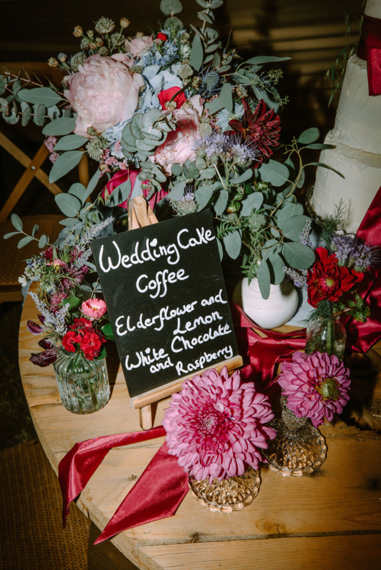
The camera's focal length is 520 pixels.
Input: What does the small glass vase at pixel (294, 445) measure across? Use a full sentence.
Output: The small glass vase at pixel (294, 445) is approximately 7.3 cm in width.
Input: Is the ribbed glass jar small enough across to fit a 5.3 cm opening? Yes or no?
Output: no
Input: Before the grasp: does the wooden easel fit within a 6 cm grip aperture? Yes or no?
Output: no
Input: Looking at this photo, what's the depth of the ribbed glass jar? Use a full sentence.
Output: Looking through the camera, the ribbed glass jar is about 65.1 cm away.
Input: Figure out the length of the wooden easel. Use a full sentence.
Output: The longest visible dimension of the wooden easel is 28.3 cm.
